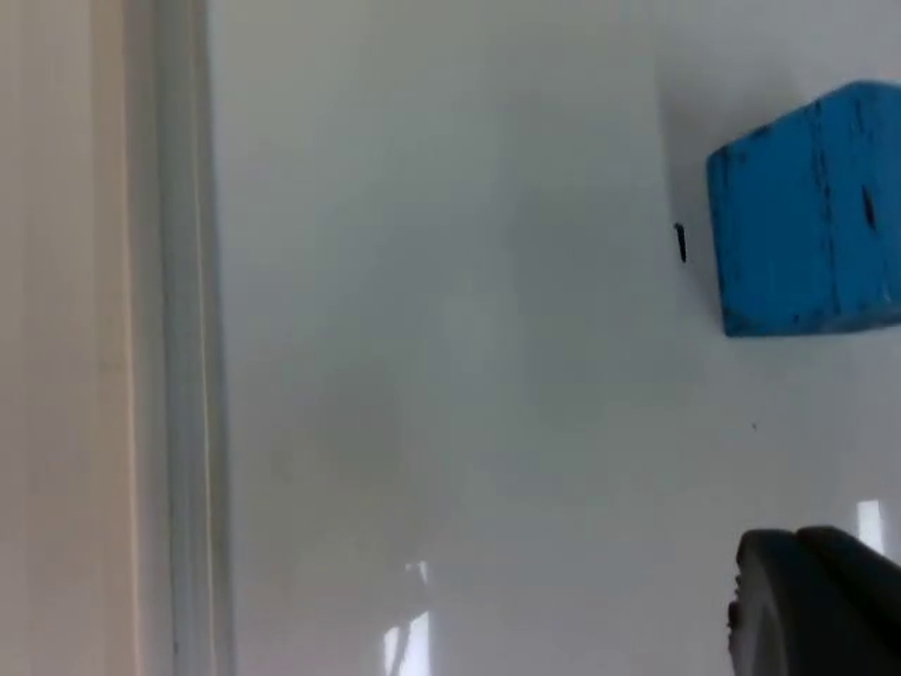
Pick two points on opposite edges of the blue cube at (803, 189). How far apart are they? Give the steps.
Physical size ≈ 5.6 cm
Endpoints: (803, 107), (803, 333)
Size in pixels = 333 - 107 = 226 px
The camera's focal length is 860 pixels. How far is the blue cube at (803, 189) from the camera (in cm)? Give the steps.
Depth = focal length × physical size / size in pixels = 860 × 5.6 / 226 = 21.3 cm
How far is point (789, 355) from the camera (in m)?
0.250
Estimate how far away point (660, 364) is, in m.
0.229
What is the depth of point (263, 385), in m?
0.182
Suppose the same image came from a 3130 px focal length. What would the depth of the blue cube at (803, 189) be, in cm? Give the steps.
Depth = focal length × physical size / size in pixels = 3130 × 5.6 / 226 = 77.6 cm
